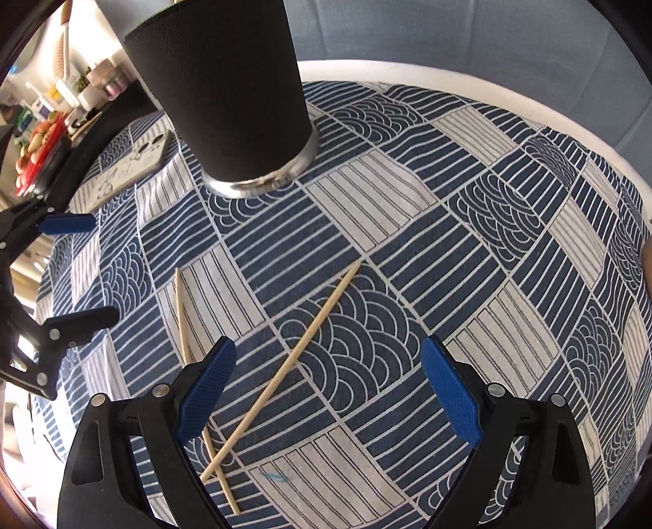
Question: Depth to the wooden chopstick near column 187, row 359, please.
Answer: 0.144 m.

